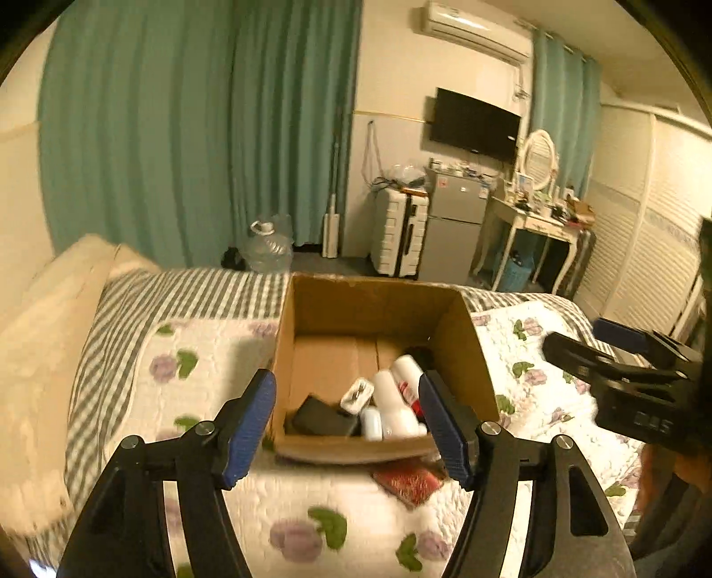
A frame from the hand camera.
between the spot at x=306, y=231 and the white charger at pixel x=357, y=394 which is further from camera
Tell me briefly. Probably the spot at x=306, y=231.
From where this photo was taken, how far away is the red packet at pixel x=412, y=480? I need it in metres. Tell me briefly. About 0.249 m from the camera.
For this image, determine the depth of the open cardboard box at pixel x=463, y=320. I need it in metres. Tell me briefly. Somewhere near 0.321 m.
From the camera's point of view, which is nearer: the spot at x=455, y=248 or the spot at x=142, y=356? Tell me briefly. It looks like the spot at x=142, y=356 is nearer.
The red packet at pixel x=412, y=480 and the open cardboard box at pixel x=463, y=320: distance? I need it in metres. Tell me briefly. Close to 0.201 m.
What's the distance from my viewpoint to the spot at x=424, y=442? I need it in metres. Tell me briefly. About 0.211 m from the camera.
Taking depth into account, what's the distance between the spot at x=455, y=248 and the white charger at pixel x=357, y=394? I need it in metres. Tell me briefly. roughly 1.730 m
